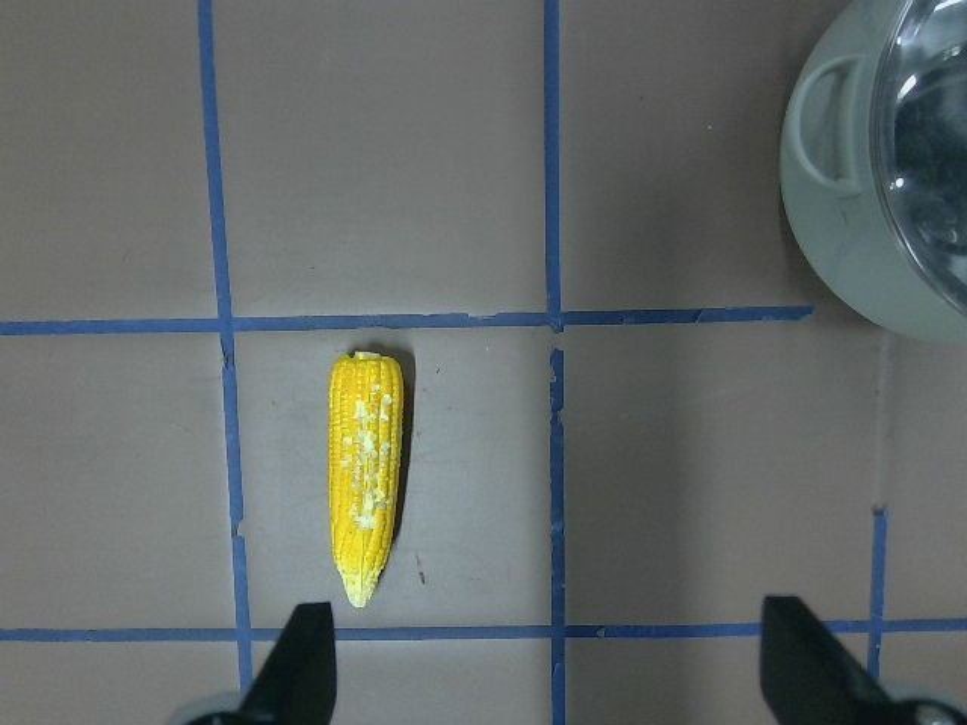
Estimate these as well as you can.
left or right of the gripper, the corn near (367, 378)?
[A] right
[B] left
[B] left
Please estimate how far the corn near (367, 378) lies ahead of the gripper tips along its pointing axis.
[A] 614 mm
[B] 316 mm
[B] 316 mm
